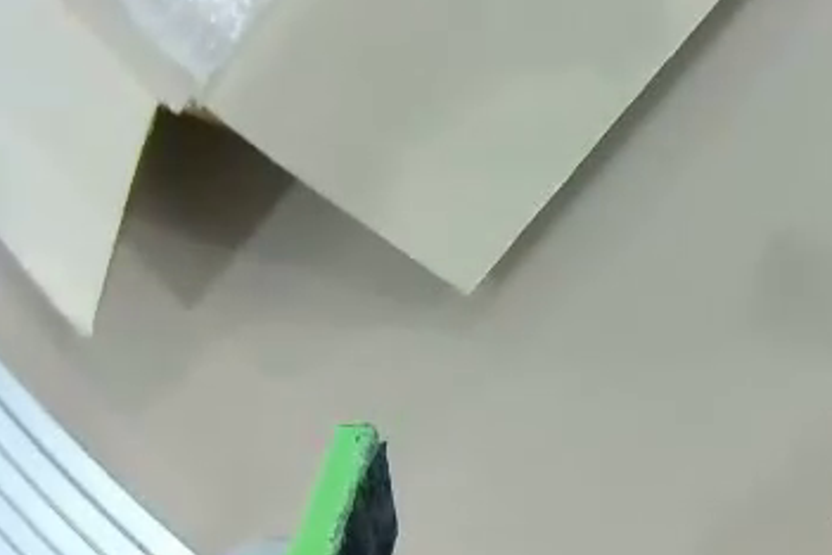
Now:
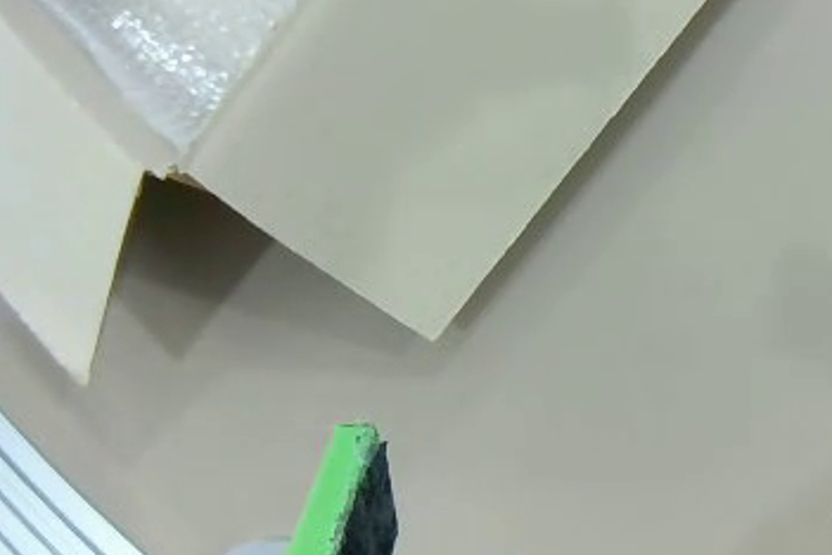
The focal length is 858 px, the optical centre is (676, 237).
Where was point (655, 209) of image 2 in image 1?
[713, 159]
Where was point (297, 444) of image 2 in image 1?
[318, 401]
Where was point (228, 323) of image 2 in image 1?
[246, 269]
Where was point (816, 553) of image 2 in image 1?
out of view
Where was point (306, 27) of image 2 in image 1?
out of view
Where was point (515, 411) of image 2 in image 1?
[556, 371]
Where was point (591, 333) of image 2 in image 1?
[640, 289]
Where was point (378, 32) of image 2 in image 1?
out of view
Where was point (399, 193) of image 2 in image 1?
[441, 133]
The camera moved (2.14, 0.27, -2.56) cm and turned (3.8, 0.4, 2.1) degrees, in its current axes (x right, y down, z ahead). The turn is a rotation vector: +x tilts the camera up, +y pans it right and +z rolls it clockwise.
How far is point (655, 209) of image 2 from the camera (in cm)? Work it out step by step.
Same point in image 1: (713, 159)
Lens distortion: small
Without the rotation = (713, 159) rotated by (-3.8, -0.4, -2.1) degrees = (705, 215)
Disparity in x = 705 − 655 = 50 px
Pixels from centre = 705 − 676 = 29 px
Depth = (focal length × move right − pixels from centre × move ahead) ÷ disparity = (858 × 2.14 − 29 × (-2.56)) ÷ 50 = (1836.12 − (-74.24)) ÷ 50 = 1910.36 ÷ 50 = 38.2 cm
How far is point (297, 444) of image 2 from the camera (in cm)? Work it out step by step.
Same point in image 1: (318, 401)
Lens distortion: too large to triangulate
Depth ≈ 36.5 cm
